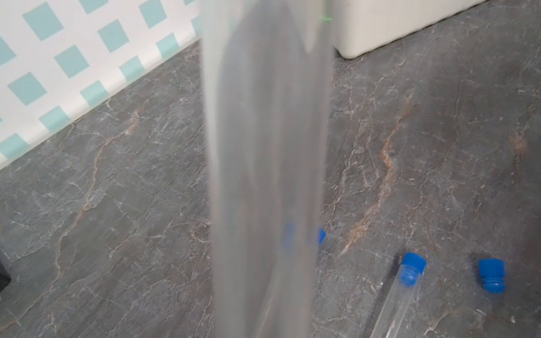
The point at x=507, y=135 has a depth from the camera of 32.0 centimetres.
The distance between the lens and the point at x=360, y=211 is 29.8 centimetres.
The estimated distance from the point at x=360, y=326 to the point at x=171, y=281 is 15.8 centimetres.
In this image, the point at x=54, y=166 is behind the point at x=12, y=272 by roughly 7.0 centimetres.
